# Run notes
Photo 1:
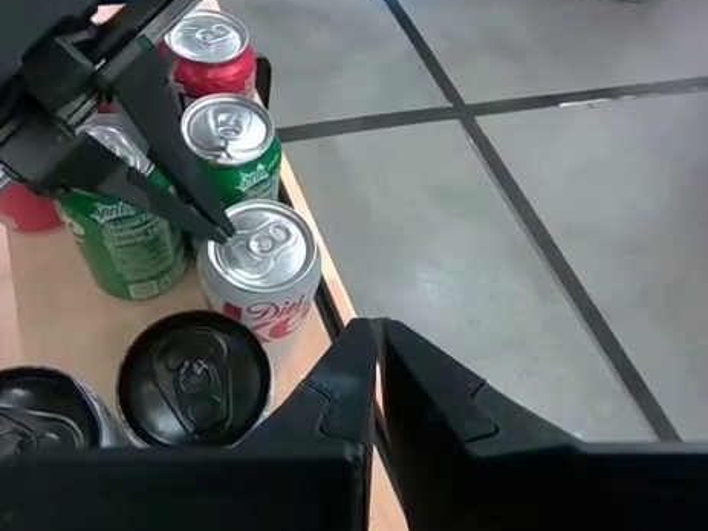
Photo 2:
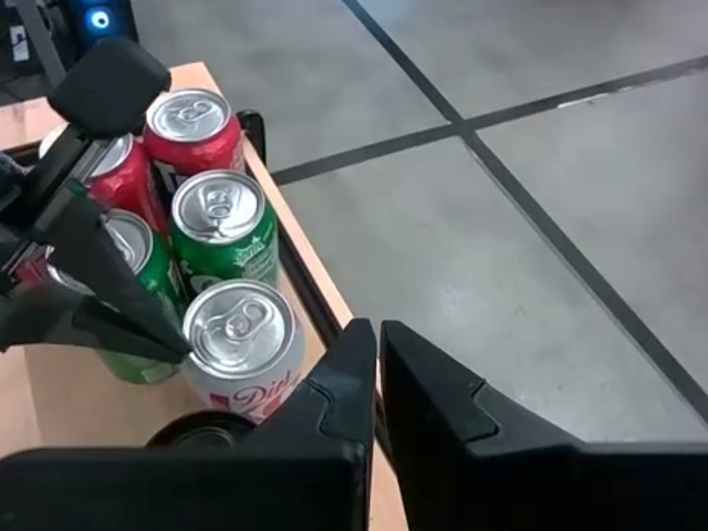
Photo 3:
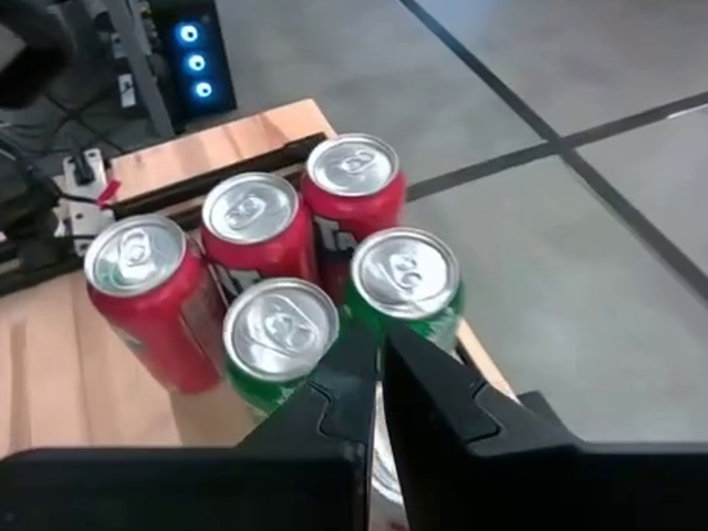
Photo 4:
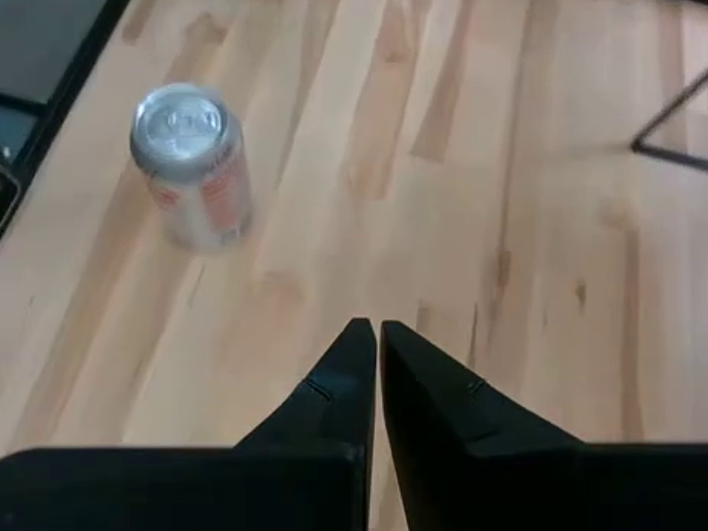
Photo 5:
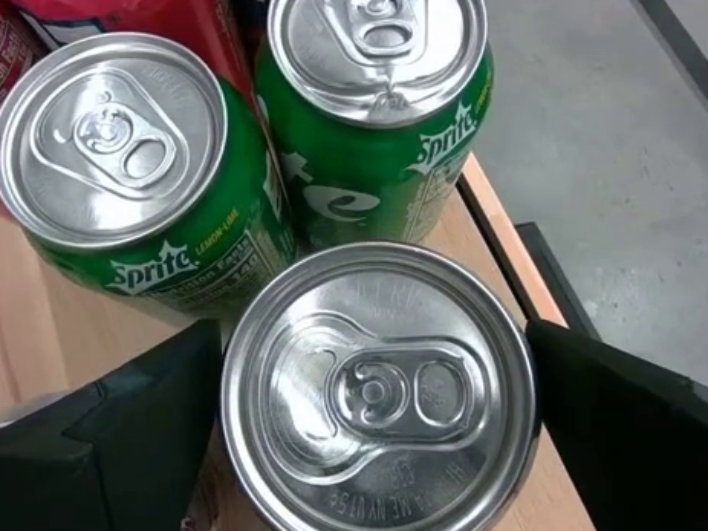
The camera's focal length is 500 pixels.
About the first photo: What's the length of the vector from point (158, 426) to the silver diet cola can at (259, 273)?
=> 0.09 m.
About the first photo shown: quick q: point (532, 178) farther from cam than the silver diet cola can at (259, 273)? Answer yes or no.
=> Yes.
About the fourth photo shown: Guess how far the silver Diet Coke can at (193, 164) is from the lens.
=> 0.27 m.
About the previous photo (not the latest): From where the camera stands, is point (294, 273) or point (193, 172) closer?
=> Point (193, 172).
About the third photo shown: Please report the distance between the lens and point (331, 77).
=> 2.28 m.
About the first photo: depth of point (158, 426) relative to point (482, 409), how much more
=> 0.10 m.
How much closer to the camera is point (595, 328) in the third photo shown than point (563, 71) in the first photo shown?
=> 0.85 m.
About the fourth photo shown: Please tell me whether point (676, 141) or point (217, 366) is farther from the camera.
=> Point (676, 141).
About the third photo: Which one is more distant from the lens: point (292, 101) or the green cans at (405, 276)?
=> Point (292, 101).
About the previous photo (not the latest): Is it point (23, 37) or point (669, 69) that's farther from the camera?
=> Point (669, 69).
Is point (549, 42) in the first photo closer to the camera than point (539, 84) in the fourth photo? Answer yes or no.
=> No.
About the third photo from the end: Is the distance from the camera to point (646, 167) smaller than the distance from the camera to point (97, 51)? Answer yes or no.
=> Yes.
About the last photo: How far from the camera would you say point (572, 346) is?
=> 0.09 m.
